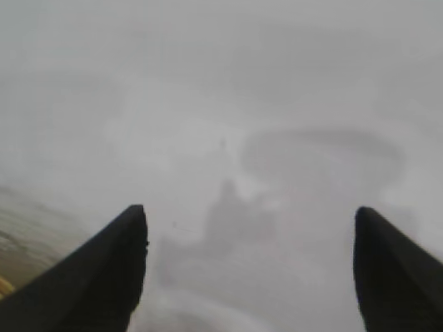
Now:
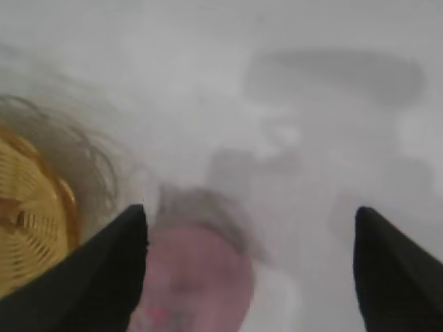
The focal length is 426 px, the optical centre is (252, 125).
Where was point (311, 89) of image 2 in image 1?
[272, 203]
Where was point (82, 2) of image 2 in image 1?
[61, 140]
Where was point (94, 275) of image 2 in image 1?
on the gripper
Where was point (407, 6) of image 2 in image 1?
[348, 124]
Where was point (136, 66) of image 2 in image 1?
[110, 194]
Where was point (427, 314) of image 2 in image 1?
on the gripper
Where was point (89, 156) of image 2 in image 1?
hidden
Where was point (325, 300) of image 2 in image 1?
out of view
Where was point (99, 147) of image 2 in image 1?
hidden
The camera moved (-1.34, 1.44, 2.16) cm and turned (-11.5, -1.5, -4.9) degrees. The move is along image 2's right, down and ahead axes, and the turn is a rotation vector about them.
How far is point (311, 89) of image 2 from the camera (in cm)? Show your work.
Same point in image 1: (272, 203)
Lens distortion: small
With the camera's turn undone = (272, 203) rotated by (11.5, 1.5, 4.9) degrees = (280, 119)
Parallax in x = 280 - 311 = -31 px
Pixels from centre = 280 - 252 = 28 px
Depth = (focal length * move right - pixels from centre * move ahead) / parallax = (426 * (-1.34) - 28 * 2.16) / (-31) = (-570.84 - 60.48) / (-31) = -631.32 / (-31) = 20.4 cm
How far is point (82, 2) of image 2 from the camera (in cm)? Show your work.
Same point in image 1: (61, 140)
Lens distortion: small
With the camera's turn undone = (61, 140) rotated by (11.5, 1.5, 4.9) degrees = (74, 38)
Parallax in y = 38 - 2 = 36 px
Pixels from centre = 38 - 125 = -87 px
Depth = (focal length * move down - pixels from centre * move ahead) / parallax = (426 * 1.44 - (-87) * 2.16) / 36 = (613.44 - (-187.92)) / 36 = 801.36 / 36 = 22.3 cm
